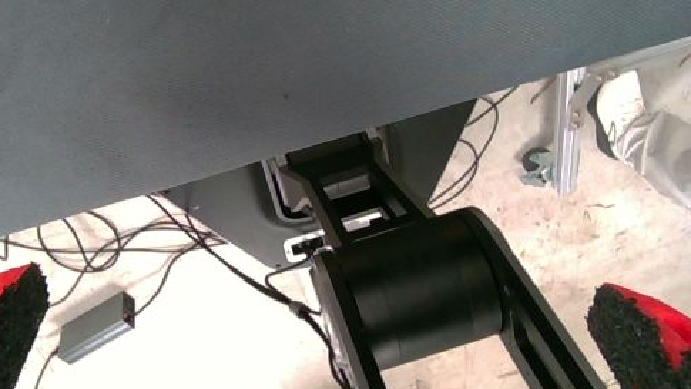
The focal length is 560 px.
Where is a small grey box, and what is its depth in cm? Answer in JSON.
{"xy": [83, 335], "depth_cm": 139.6}
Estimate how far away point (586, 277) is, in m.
1.677
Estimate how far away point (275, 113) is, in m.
0.209
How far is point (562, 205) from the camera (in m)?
1.491
